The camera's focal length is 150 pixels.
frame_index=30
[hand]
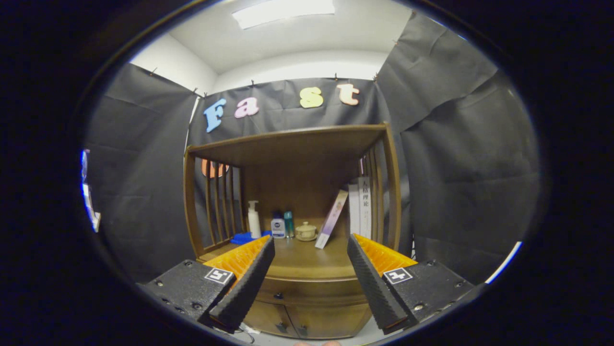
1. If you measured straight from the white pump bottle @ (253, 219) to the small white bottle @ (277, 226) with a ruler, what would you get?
roughly 10.7 centimetres
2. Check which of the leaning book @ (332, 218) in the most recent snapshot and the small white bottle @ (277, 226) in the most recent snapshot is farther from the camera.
the small white bottle
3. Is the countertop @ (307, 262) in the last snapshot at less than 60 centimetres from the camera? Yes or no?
yes
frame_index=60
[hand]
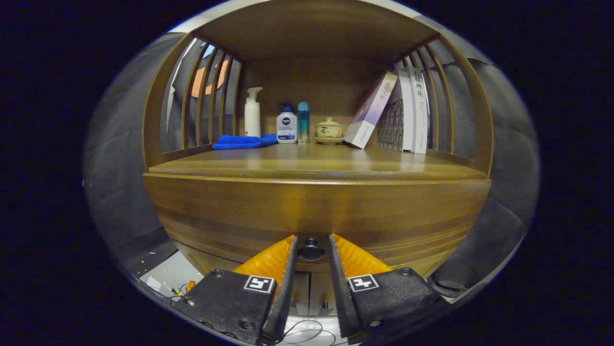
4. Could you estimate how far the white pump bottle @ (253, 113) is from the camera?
roughly 38.1 centimetres
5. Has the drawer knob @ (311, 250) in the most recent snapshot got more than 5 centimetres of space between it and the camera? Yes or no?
yes
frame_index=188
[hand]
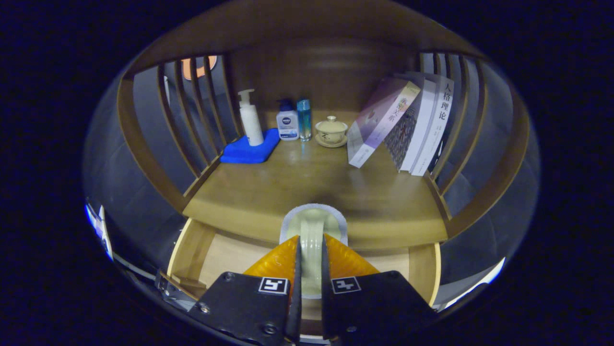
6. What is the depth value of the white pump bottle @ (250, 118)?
roughly 36.1 centimetres
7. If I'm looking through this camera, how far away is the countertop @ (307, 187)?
roughly 29.9 centimetres
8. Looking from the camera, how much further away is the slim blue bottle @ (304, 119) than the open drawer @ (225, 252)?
roughly 10.5 centimetres
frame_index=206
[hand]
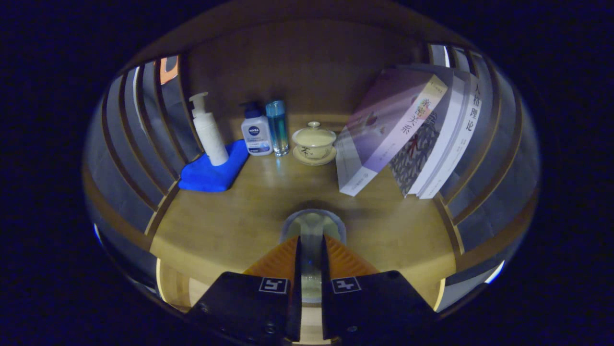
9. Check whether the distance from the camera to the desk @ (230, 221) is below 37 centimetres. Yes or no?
yes
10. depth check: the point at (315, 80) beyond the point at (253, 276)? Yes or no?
yes
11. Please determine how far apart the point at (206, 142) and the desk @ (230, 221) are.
roughly 19.0 centimetres
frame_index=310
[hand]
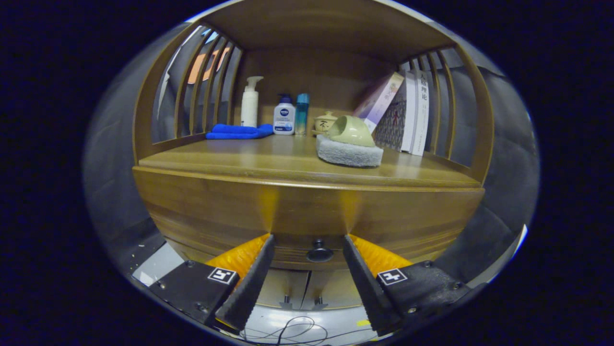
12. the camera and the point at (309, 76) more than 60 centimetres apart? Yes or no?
no
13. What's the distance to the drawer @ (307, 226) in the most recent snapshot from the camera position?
roughly 12.8 centimetres
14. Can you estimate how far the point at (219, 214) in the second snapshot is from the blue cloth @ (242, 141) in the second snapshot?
roughly 25.6 centimetres
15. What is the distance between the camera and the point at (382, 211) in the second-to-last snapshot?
roughly 21.8 centimetres
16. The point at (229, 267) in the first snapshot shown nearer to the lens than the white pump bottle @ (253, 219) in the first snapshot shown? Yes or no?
yes
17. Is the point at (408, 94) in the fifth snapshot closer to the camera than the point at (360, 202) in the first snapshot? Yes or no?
yes
